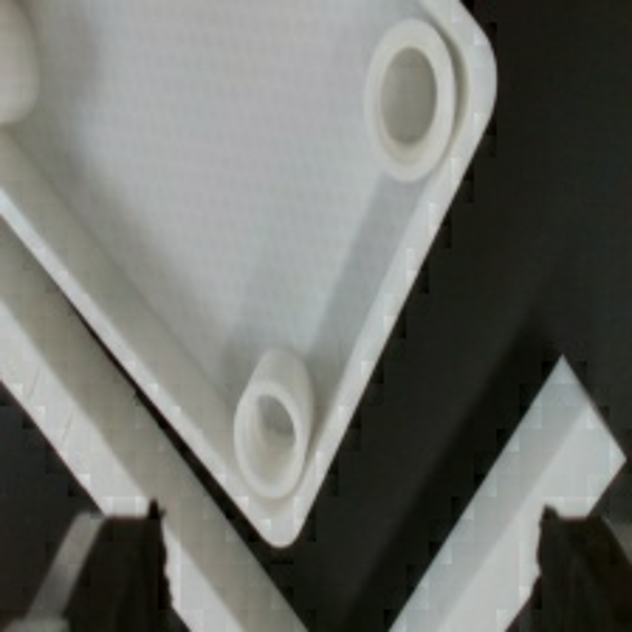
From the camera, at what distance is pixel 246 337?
223 millimetres

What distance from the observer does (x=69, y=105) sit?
21.6 centimetres

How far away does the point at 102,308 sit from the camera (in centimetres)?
20.8

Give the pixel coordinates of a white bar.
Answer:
(537, 523)

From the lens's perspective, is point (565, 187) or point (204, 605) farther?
point (204, 605)

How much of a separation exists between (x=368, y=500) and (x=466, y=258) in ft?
0.278

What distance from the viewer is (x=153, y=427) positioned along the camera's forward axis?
0.237 meters

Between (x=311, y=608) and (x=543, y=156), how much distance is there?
0.564ft

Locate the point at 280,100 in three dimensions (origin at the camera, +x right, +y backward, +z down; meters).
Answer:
(-0.018, -0.200, -0.053)

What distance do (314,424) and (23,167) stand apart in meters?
0.162

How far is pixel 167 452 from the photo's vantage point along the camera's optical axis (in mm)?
235

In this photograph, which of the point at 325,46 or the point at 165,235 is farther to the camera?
the point at 165,235

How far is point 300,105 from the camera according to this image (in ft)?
0.655

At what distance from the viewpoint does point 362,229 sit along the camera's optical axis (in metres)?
0.205

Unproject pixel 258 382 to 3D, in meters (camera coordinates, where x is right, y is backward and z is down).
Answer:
(-0.028, -0.201, 0.018)

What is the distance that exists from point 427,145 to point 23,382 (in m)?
0.204

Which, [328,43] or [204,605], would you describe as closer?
[328,43]

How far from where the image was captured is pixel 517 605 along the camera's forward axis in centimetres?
19.7
